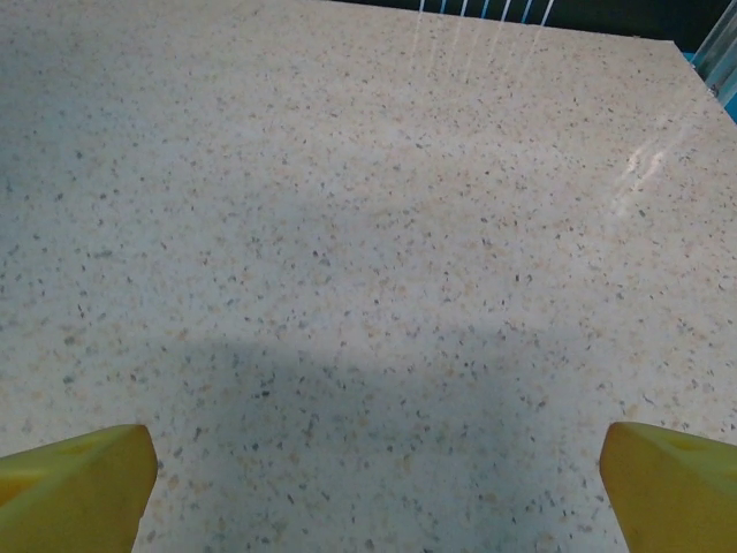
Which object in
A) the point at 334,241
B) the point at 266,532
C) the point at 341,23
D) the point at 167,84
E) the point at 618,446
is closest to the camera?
the point at 618,446

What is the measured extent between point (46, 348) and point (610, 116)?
361 mm

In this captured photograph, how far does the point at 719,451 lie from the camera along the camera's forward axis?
76 millimetres

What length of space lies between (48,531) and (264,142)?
0.230m

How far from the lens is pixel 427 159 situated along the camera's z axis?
0.881 feet

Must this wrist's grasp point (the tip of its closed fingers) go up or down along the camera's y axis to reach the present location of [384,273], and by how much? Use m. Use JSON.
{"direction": "up", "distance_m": 0.038}

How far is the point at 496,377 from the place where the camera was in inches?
7.47

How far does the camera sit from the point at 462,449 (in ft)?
0.560

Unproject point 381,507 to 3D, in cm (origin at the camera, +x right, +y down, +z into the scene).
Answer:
(0.4, 7.9, 15.6)

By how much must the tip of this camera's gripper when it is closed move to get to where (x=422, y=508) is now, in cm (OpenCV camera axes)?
(1.7, 4.5, 6.4)

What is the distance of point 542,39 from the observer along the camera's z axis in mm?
376

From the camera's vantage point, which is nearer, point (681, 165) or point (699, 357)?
point (699, 357)

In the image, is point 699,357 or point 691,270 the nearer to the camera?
point 699,357

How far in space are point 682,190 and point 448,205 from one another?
0.155m

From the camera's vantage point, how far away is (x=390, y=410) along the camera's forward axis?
17.7 cm

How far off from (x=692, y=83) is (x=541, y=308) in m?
0.287

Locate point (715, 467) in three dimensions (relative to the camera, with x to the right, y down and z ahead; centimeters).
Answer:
(5.4, 2.9, 7.0)

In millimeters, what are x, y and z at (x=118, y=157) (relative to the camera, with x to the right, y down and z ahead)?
(-137, -67, 242)

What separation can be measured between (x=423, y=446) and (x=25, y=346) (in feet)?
0.526

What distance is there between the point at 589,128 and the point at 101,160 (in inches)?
11.97

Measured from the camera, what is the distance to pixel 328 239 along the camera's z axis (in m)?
0.225

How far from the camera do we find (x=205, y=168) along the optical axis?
24.4 centimetres

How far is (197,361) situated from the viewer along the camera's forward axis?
0.591 ft

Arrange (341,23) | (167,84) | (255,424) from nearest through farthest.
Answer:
(255,424) → (167,84) → (341,23)

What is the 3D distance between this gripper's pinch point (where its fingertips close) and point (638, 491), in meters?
0.049

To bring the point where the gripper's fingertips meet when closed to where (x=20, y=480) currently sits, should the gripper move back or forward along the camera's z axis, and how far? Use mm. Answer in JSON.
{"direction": "back", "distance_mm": 23}

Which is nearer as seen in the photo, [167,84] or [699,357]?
[699,357]
